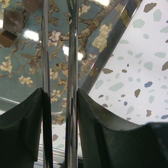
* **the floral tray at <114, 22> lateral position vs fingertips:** right by 3 inches
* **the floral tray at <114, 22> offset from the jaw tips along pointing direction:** 5 inches
